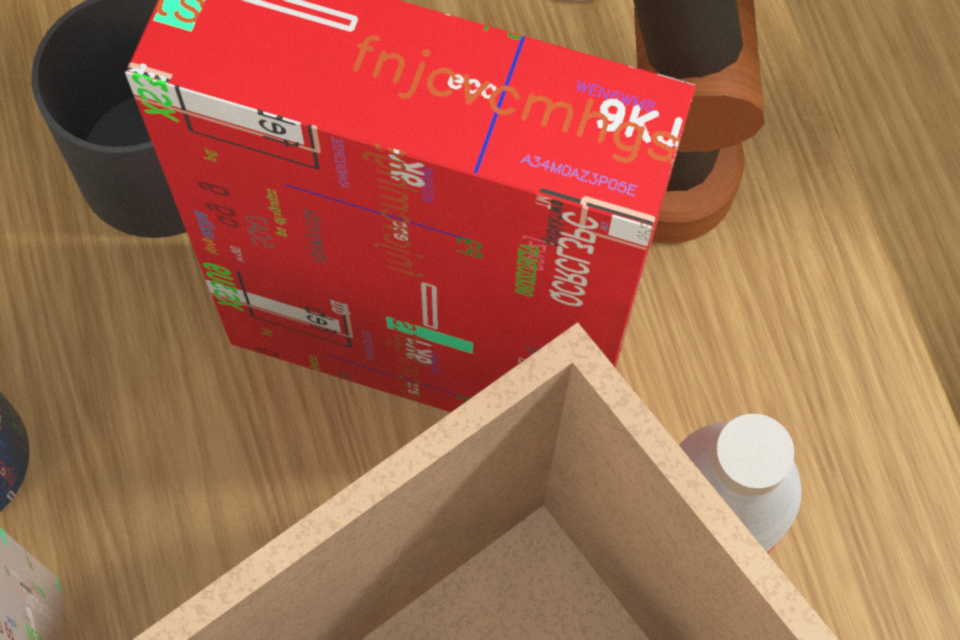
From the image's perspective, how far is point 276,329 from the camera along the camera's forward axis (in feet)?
2.593

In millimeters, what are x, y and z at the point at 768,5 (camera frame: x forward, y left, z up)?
(913, -162, 176)

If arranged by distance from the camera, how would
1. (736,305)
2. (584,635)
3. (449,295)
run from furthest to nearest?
(736,305) > (584,635) > (449,295)

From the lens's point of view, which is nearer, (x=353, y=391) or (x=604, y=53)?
(x=353, y=391)

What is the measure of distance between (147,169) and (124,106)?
0.111 meters

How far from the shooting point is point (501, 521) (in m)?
0.771

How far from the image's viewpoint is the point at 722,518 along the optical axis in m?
0.585

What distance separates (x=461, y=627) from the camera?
2.580ft

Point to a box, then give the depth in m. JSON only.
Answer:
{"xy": [405, 184], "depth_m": 0.585}

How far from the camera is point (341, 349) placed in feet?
2.582

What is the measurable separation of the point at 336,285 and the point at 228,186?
8.4cm

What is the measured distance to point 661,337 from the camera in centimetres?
84.3

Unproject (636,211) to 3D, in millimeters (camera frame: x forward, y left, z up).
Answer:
(556, -53, 37)

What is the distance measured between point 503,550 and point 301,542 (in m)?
0.235

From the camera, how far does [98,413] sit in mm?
825

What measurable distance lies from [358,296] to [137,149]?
0.140m

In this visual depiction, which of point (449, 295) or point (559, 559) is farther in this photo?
point (559, 559)

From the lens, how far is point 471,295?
2.185ft
